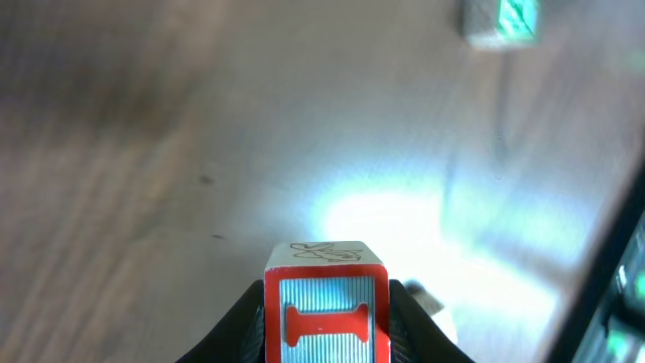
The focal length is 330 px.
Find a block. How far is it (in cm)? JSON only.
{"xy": [326, 276], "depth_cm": 7.6}
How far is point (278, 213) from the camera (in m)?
0.219
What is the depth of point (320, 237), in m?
0.232
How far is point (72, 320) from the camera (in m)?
0.197
